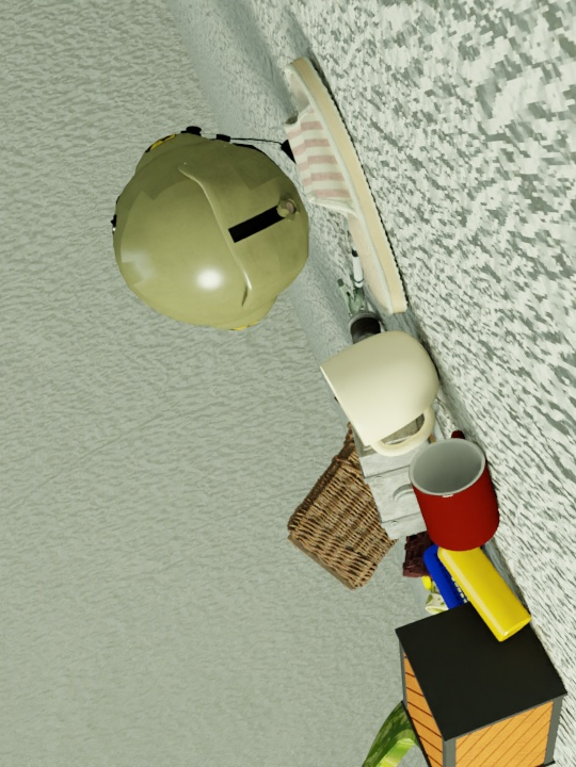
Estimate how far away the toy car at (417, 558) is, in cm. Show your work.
Opposite edges: (420, 532), (416, 577)
Actual size across the line of sight ≈ 6.4 cm
Size in the image = √((420 − 416)² + (577 − 532)²) = 45 px
Focal length ≈ 980 px
Distance = focal length × actual size / size in the image = 980 × 6.4 / 45 = 139.4 cm
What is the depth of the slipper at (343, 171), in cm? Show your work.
Opposite edges: (290, 63), (384, 313)
Actual size across the line of sight ≈ 26.0 cm
Size in the image = √((384 − 290)² + (313 − 63)²) = 267 px
Distance = focal length × actual size / size in the image = 980 × 26.0 / 267 = 95.4 cm
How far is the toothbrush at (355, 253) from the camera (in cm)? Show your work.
Opposite edges: (352, 216), (359, 288)
Actual size across the line of sight ≈ 8.4 cm
Size in the image = √((359 − 352)² + (288 − 216)²) = 72 px
Distance = focal length × actual size / size in the image = 980 × 8.4 / 72 = 114.3 cm
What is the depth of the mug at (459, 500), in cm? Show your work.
Opposite edges: (439, 441), (471, 549)
Actual size across the line of sight ≈ 10.9 cm
Size in the image = √((471 − 439)² + (549 − 441)²) = 113 px
Distance = focal length × actual size / size in the image = 980 × 10.9 / 113 = 94.5 cm
